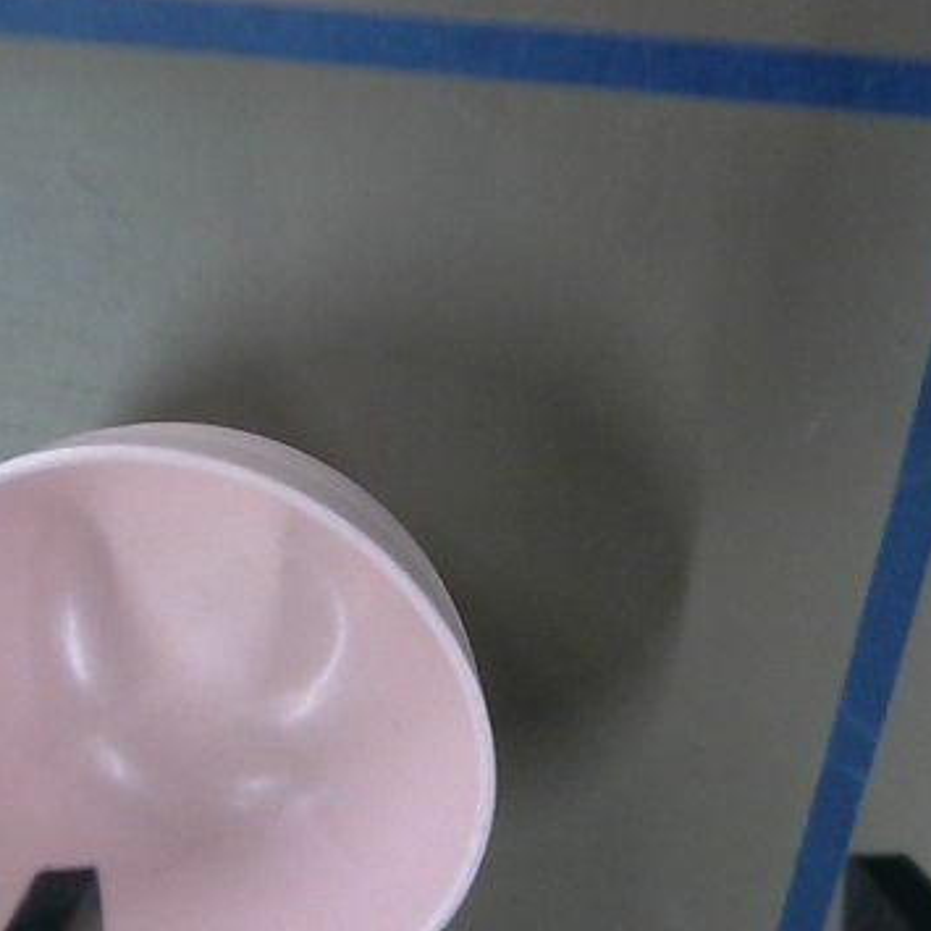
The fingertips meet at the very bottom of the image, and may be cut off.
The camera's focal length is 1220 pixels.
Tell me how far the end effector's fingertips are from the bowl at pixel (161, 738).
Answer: 12.8cm
